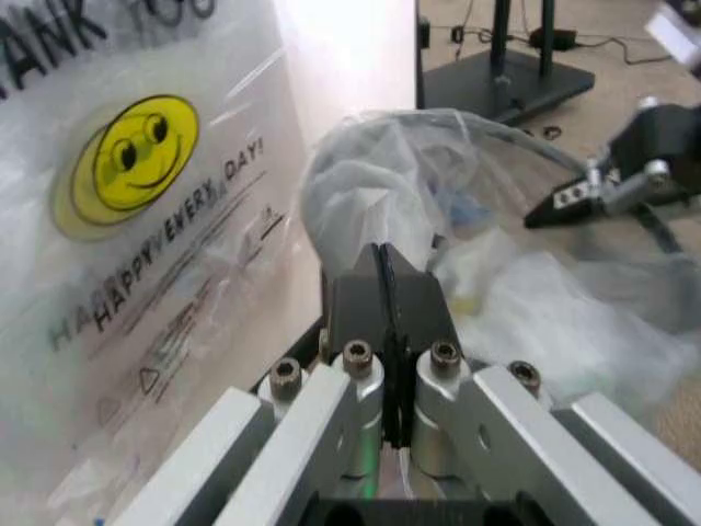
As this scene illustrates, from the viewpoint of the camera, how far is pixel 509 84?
45.60 inches

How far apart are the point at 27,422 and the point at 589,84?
139.0 centimetres

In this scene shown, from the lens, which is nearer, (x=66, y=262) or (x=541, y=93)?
(x=66, y=262)

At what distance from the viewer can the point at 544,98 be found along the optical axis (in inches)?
41.93

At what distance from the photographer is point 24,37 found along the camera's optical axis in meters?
0.235

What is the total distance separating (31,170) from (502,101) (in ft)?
3.755

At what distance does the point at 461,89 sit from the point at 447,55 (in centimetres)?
60.2

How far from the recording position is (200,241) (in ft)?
1.208

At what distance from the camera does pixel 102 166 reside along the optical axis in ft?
0.933

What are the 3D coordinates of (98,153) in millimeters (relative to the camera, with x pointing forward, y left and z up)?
(282, 200, 66)

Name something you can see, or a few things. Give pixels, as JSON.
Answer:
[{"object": "bag", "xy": [371, 186]}]

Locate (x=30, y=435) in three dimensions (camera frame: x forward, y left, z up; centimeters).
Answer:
(25.4, 22.9, -9.2)

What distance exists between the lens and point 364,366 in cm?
9.3

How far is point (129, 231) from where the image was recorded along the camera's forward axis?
306mm

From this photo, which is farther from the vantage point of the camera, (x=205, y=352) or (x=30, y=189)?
(x=205, y=352)

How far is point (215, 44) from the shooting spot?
34.0cm

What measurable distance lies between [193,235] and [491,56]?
1.322 meters

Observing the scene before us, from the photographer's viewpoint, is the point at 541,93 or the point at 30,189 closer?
the point at 30,189
